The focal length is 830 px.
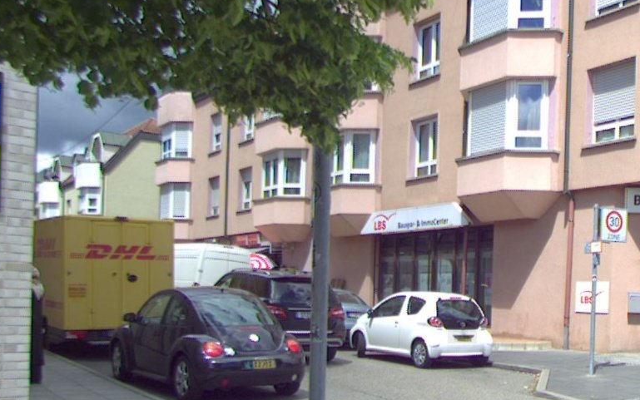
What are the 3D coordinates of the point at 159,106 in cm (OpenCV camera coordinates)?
(-48, -27, 271)

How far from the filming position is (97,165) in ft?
181

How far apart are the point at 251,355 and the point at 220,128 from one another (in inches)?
1101

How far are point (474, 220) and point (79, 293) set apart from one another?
9.81 metres

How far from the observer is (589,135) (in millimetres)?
18127

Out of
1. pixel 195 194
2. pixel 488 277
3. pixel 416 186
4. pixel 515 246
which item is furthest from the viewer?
pixel 195 194

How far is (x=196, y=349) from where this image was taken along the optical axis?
36.5ft

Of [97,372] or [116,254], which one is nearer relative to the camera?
[97,372]

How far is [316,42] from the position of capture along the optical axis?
2.31m

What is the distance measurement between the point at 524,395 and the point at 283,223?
18795 mm

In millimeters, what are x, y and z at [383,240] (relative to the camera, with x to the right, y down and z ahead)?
(2075, 1275, 26835)

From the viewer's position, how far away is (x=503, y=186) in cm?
1906

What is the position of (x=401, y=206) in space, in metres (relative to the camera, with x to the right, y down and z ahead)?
(2.38, 0.19, 23.98)

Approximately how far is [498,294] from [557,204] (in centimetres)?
290

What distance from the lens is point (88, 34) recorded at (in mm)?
2486

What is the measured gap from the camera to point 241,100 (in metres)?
3.11

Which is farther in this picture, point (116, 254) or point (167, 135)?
point (167, 135)

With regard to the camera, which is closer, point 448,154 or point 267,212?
point 448,154

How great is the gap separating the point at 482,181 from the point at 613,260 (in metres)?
3.86

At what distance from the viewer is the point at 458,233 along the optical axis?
22807mm

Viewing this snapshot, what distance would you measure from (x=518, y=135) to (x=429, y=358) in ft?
20.9

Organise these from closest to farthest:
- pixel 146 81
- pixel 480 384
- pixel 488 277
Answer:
pixel 146 81, pixel 480 384, pixel 488 277

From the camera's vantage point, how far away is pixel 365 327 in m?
17.6
